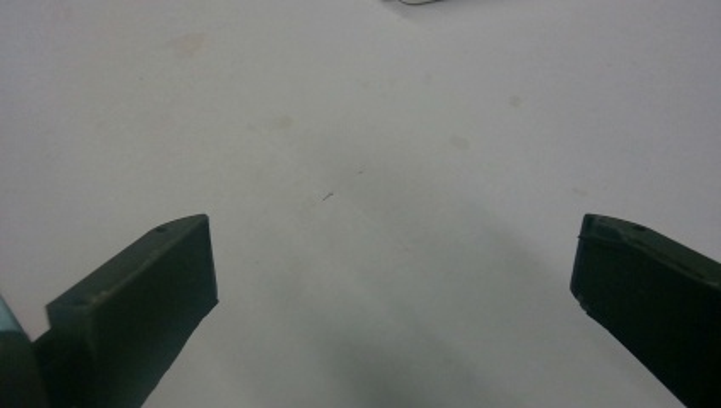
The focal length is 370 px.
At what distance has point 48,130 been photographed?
0.630 feet

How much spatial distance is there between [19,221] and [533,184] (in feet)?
0.775

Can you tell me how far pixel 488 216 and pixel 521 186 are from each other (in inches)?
0.94

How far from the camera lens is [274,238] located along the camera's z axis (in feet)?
0.529

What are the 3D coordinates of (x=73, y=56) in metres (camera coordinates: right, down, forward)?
(-0.170, -0.087, 0.218)

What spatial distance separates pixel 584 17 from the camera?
0.229 meters

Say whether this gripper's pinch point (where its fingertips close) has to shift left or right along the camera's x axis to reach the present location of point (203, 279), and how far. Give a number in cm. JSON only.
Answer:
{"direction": "left", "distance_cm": 4.5}

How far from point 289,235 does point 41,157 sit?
0.446 ft

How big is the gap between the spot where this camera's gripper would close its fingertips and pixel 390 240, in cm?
4.9

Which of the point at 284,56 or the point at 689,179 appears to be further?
the point at 284,56

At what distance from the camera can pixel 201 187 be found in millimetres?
174

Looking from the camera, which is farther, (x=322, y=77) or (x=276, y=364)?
(x=322, y=77)

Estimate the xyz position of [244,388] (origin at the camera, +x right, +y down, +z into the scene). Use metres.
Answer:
(-0.042, 0.067, 0.134)

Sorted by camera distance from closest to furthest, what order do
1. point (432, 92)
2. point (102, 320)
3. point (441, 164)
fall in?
1. point (102, 320)
2. point (441, 164)
3. point (432, 92)

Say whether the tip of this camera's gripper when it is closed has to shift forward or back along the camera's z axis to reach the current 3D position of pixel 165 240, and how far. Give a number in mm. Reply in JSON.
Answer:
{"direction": "back", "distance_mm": 37}

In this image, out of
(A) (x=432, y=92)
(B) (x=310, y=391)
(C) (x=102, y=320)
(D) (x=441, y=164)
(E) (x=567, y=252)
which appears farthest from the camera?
(A) (x=432, y=92)

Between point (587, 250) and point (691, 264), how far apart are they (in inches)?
0.78

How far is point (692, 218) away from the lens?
164 mm

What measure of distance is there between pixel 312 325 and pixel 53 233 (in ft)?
0.408

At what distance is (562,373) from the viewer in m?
0.135

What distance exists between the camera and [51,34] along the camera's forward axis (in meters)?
0.228

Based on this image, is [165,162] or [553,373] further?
[165,162]

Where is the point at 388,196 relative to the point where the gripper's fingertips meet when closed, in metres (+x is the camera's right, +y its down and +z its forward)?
(0.004, -0.010, 0.058)

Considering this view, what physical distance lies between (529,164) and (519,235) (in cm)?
3.9

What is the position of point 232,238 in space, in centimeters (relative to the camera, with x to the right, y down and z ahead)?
(-5.6, 1.5, 16.1)

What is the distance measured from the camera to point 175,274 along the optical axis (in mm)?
76

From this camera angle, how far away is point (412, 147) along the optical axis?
18.4cm
